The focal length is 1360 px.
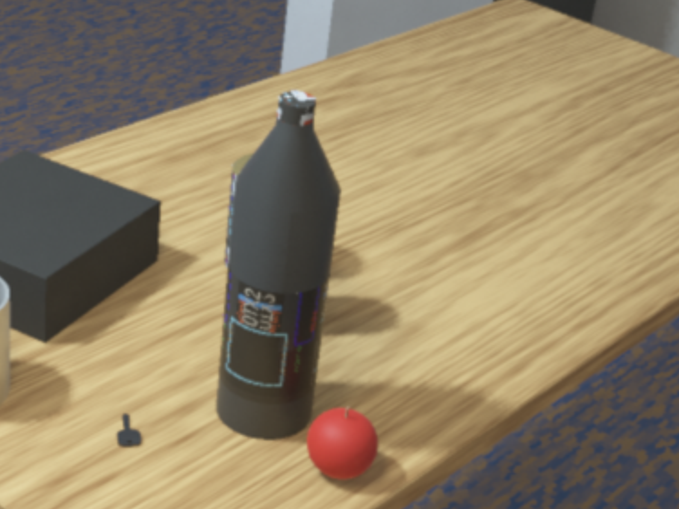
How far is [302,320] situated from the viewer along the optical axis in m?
1.144

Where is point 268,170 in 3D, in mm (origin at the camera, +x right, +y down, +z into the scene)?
(-57, -67, 1085)

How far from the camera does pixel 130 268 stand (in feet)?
4.546

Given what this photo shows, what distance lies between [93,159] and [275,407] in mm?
551

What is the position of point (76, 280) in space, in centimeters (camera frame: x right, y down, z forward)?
(-25.3, 2.5, 129.7)

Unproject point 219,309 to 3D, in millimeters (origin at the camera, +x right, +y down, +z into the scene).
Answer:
(-122, 56, 1370)

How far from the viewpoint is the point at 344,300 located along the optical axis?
1412 millimetres

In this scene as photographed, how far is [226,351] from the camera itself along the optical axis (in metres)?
1.179

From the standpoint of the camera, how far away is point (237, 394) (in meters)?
1.185

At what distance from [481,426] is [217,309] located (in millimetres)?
296

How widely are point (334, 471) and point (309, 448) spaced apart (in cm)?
3.0

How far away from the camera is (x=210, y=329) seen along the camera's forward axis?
133.8 cm

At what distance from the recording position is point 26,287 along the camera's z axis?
4.147 ft

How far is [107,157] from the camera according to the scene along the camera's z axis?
162.2cm

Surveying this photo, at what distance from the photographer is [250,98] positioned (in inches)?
71.41
